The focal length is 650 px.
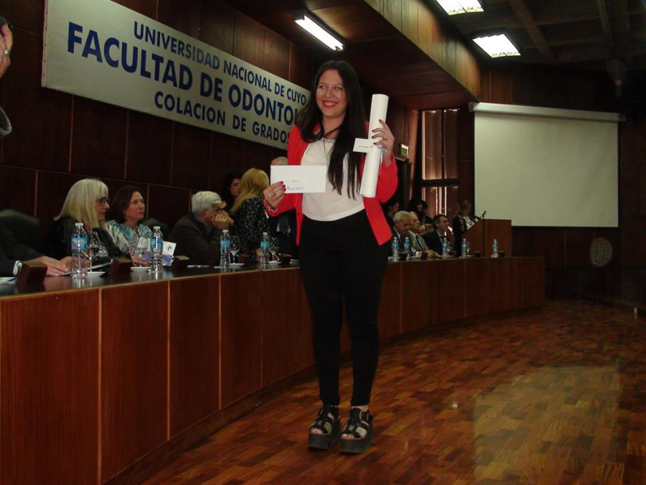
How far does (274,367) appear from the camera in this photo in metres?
2.84

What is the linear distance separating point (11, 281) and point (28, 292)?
1.30 ft

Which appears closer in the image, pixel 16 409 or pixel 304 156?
pixel 16 409

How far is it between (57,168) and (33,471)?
267 centimetres

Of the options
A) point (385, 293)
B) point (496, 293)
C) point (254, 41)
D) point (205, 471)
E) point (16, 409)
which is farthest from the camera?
point (496, 293)

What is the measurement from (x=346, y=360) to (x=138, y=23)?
2429mm

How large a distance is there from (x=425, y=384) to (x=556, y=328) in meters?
3.00

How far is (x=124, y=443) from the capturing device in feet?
5.55

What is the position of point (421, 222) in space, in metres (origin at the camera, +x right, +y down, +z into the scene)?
(1.22, -0.25, 8.04)

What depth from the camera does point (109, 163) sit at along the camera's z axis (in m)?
4.04

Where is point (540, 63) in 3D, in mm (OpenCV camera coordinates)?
(3132, -2575, 9352)

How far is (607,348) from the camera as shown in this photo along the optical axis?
4.60m

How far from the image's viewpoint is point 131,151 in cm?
420

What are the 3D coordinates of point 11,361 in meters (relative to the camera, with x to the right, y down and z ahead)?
(-0.61, 0.23, 1.27)

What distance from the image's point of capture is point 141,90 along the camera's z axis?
4.08 metres

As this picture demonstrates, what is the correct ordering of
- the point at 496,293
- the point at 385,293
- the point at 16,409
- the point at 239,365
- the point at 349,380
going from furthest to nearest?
the point at 496,293 > the point at 385,293 > the point at 349,380 > the point at 239,365 > the point at 16,409

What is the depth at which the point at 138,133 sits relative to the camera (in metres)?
4.26

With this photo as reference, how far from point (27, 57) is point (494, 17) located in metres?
5.68

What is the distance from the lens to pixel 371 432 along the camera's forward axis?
2158mm

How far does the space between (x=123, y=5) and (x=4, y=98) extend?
1050mm

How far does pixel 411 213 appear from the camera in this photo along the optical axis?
6.30 metres

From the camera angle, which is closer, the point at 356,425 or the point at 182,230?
the point at 356,425

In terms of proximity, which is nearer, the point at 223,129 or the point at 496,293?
the point at 223,129
